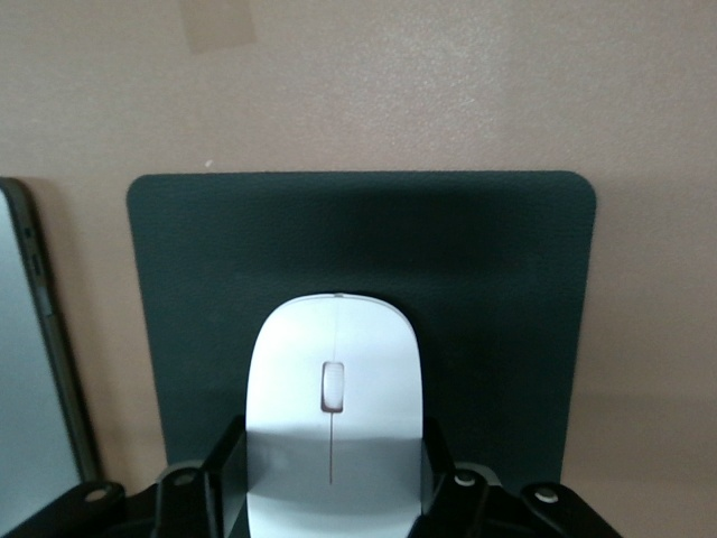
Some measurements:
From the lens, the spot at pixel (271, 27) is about 13.7 cm away.
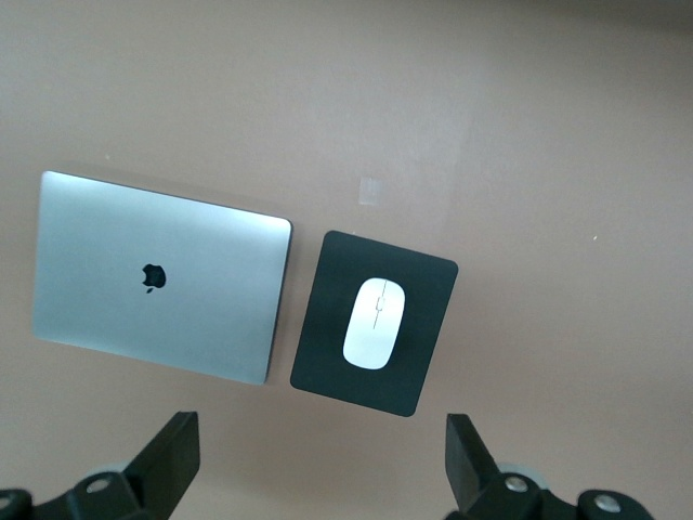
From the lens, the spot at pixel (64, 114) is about 48.9 cm away.
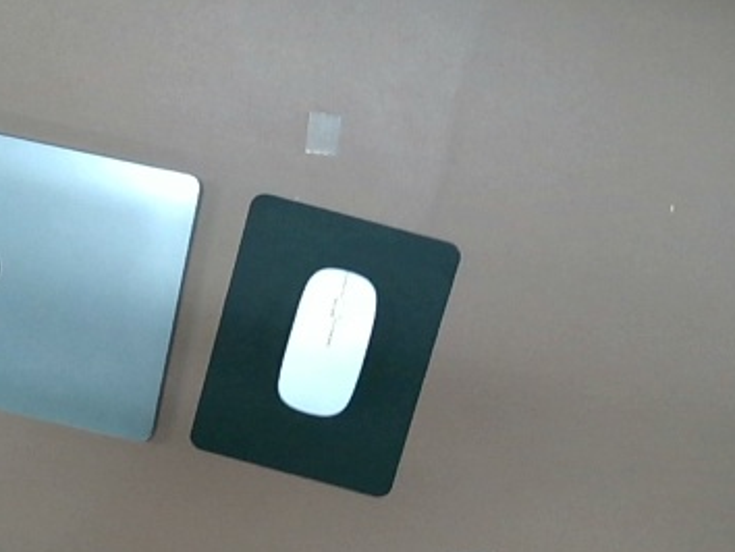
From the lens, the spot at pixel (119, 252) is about 59.0 cm away.
